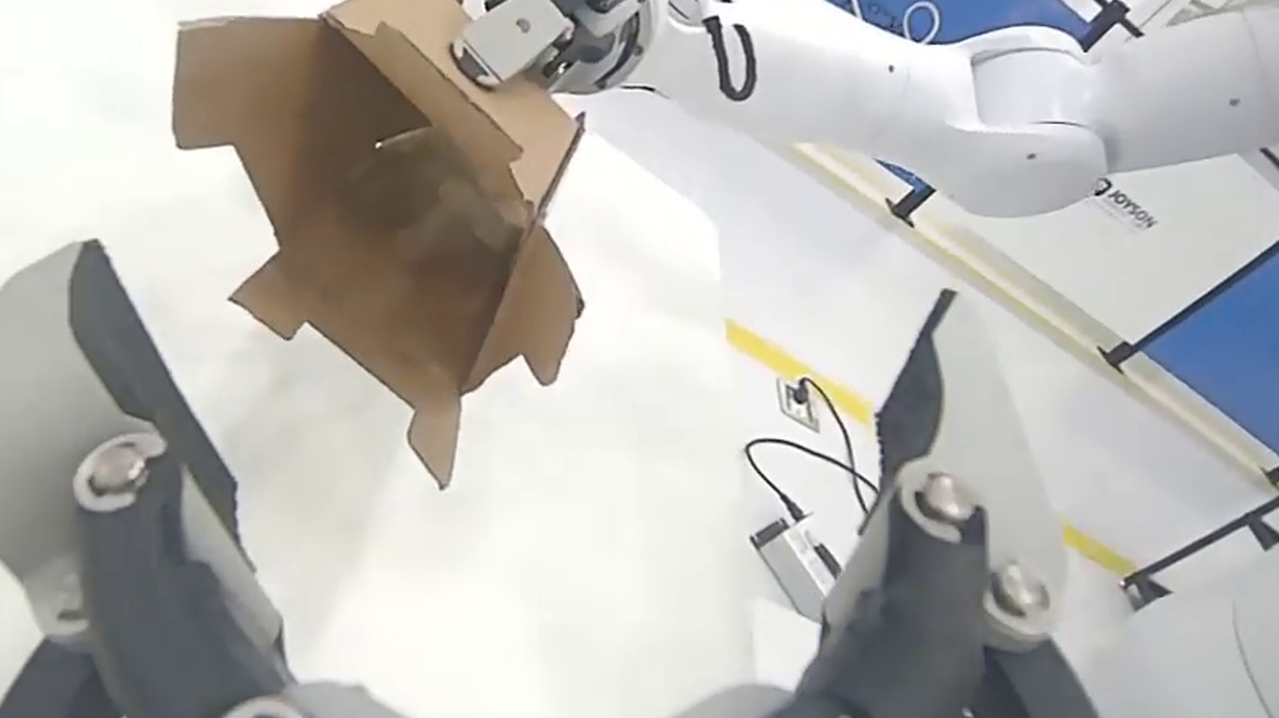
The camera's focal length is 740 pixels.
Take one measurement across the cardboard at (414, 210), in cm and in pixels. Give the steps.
True size ≈ 12.5 cm
Opposite edges: (225, 18), (561, 359)
Apparent size = √((561 − 225)² + (359 − 18)²) = 479 px
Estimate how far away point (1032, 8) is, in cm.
278.4
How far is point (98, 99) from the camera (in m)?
0.410
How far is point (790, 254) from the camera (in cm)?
244.9
